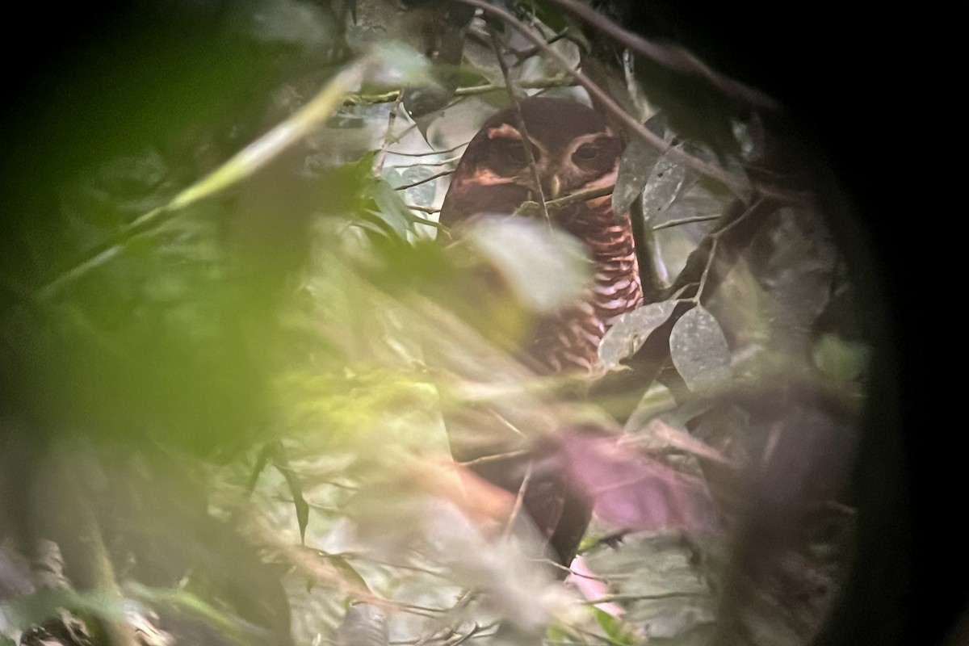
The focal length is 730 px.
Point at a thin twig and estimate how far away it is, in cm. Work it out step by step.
Position in the image: (461, 90)
Edge pixels: (343, 102), (573, 81)
Apparent size = √((573 - 343)² + (102 - 81)²) = 231 px
Real size ≈ 18.9 cm
Distance from the camera = focal length × real size / apparent size = 730 × 18.9 / 231 = 59.7 cm
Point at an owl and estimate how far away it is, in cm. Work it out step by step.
Position in the image: (580, 323)
Edge pixels: (548, 98), (564, 563)
Apparent size = √((564 - 548)² + (563 - 98)²) = 465 px
Real size ≈ 38.1 cm
Distance from the camera = focal length × real size / apparent size = 730 × 38.1 / 465 = 59.8 cm
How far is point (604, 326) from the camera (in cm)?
59.9
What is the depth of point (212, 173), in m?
0.61
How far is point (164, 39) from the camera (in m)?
0.63
